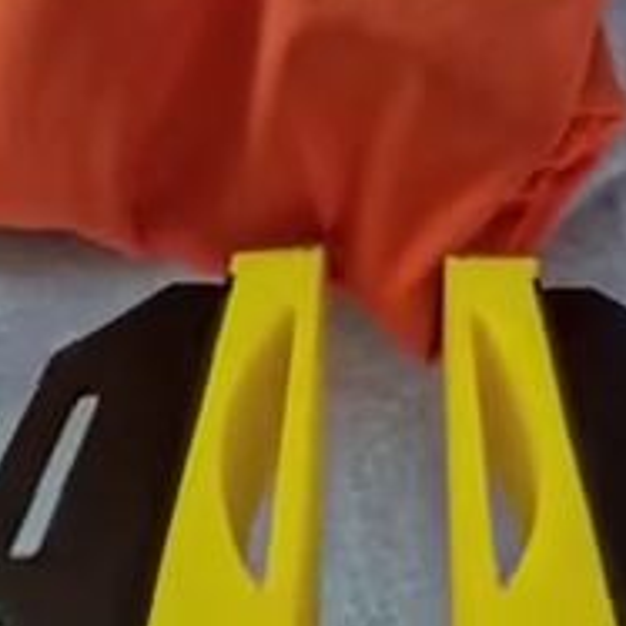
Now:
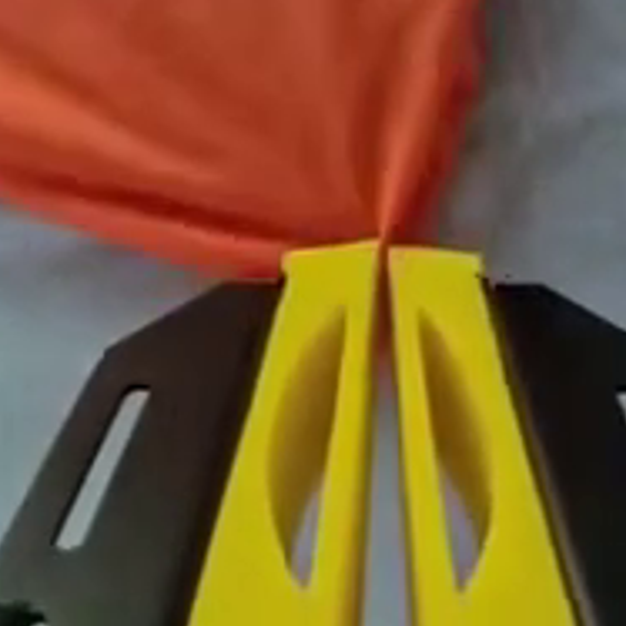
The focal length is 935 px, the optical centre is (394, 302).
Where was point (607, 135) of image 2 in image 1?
out of view
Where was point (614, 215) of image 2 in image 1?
out of view
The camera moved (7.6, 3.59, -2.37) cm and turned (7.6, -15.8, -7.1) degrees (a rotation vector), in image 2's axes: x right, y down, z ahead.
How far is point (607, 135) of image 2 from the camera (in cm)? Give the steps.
Match in image 1: out of view, so can't triangulate
Estimated depth ≈ 16.5 cm
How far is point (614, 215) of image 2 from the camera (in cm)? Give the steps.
Match in image 1: out of view, so can't triangulate
Estimated depth ≈ 16.4 cm
